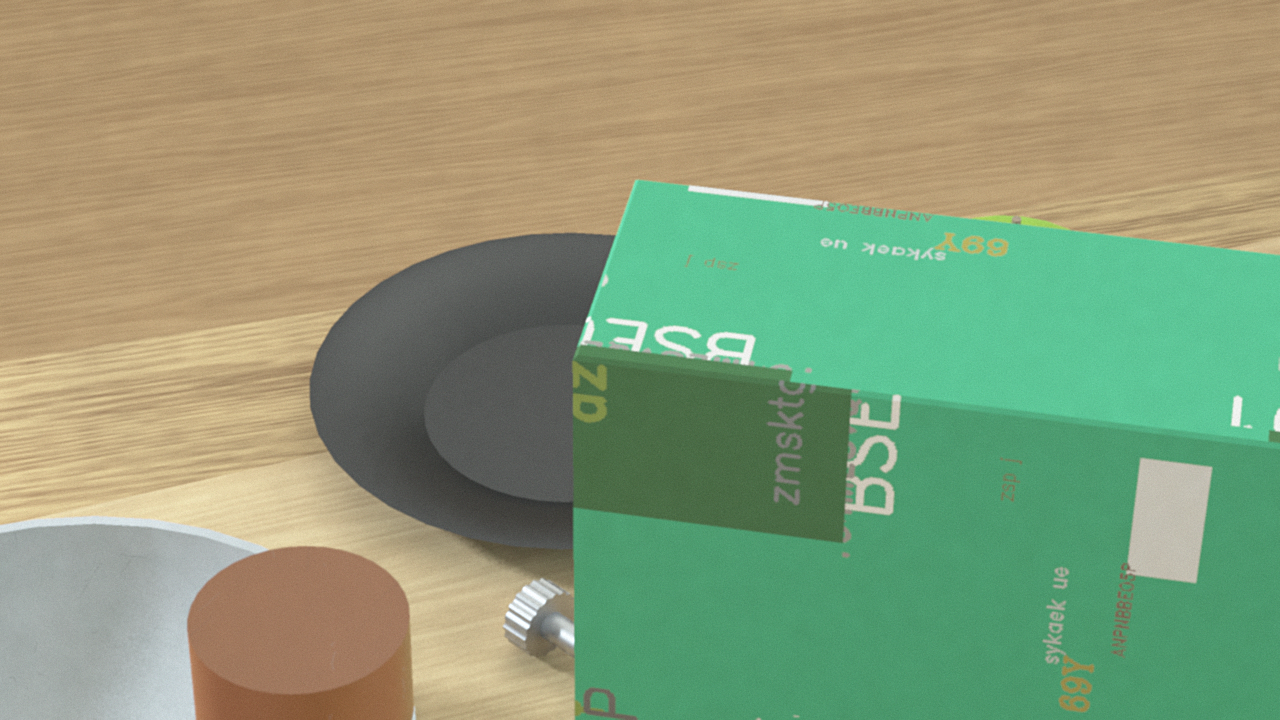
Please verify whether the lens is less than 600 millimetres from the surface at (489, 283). No.
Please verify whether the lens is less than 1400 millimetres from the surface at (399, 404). Yes.
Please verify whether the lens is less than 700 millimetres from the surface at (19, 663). No.
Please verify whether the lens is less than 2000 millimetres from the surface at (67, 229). No.
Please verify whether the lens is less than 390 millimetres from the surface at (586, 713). No.
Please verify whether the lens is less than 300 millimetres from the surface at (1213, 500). No.
